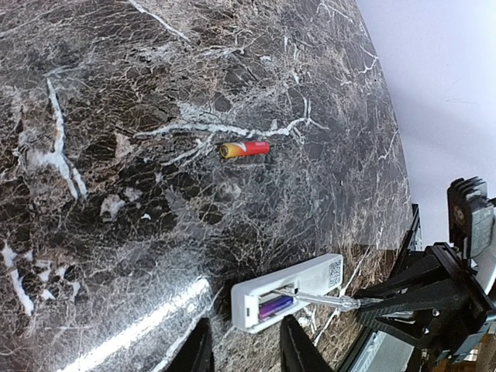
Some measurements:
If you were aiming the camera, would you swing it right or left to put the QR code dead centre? right
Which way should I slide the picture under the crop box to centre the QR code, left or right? left
